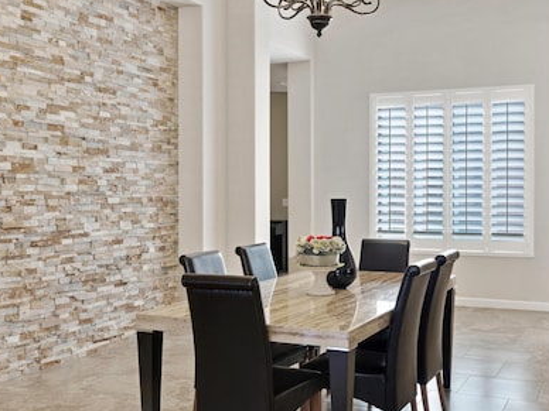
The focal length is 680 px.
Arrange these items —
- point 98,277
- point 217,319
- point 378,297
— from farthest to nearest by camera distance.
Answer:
1. point 98,277
2. point 378,297
3. point 217,319

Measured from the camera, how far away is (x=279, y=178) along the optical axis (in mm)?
10854

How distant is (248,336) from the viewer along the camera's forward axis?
2720mm

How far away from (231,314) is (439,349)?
1.63m

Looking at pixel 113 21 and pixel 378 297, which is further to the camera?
pixel 113 21

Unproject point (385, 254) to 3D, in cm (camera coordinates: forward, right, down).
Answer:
(490, 81, 36)

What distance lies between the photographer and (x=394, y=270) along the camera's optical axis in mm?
4880

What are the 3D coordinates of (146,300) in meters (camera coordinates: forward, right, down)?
(6.21, -1.14, 0.85)

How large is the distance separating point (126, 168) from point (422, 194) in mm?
3351

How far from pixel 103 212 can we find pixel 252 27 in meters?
2.34

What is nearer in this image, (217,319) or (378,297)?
(217,319)

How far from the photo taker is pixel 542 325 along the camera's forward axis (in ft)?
20.9

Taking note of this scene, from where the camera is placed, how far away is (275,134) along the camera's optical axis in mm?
10946

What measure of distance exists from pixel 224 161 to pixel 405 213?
225 cm

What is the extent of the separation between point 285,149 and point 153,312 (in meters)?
7.86

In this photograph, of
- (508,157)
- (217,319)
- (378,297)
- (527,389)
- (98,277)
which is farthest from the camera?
(508,157)

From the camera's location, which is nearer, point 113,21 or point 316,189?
point 113,21

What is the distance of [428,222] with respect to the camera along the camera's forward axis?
7521 mm

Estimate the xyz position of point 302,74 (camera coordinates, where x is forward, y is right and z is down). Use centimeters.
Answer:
(824, 34, -161)

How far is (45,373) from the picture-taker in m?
5.00

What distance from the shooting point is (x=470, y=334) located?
6079 mm

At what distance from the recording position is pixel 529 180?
6960 mm

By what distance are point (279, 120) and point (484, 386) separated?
7.03 meters
